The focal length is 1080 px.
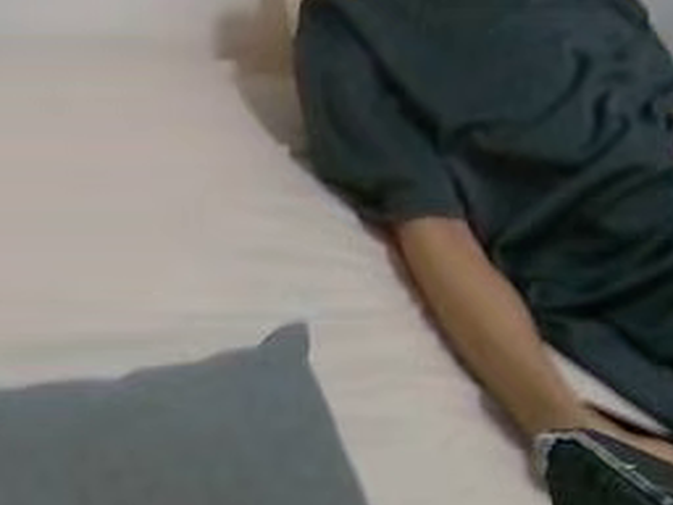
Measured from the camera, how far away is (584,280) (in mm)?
929

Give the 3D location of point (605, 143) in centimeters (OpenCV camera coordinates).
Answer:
(21.6, -8.7, 93.2)

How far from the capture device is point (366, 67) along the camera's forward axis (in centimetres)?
95.8

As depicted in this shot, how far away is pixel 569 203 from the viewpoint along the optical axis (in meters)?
0.929

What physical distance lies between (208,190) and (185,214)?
46 mm

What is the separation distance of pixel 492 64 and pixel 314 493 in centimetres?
55.2

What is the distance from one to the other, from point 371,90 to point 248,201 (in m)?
0.147

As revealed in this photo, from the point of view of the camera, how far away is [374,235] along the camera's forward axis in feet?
3.086

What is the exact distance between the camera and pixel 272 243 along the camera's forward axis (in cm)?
86.9

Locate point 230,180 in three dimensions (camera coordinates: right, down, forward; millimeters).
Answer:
(-92, -61, 923)

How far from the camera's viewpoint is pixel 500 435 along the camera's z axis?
2.599 ft

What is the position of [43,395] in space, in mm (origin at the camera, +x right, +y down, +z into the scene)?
(-134, 66, 478)

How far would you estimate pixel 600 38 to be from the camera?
3.319ft

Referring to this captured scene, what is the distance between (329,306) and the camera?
83.3 cm

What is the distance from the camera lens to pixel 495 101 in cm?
94.3

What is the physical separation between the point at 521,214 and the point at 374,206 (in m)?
0.121
